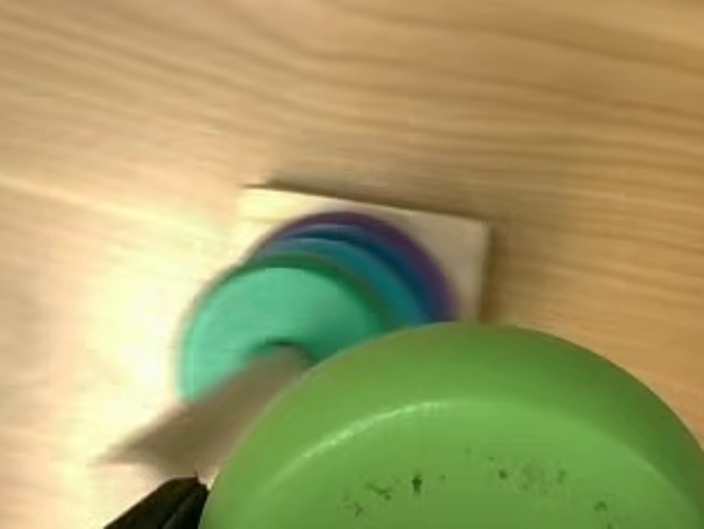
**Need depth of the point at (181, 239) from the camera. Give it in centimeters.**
It's roughly 32.7cm from the lens.

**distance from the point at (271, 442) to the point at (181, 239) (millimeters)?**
Somewhere around 252mm.

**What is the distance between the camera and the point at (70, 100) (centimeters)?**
About 32.9cm from the camera.

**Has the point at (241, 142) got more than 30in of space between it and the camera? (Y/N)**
N

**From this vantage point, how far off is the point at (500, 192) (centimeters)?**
Around 30.6cm.

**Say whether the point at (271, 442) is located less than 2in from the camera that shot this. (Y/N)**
N

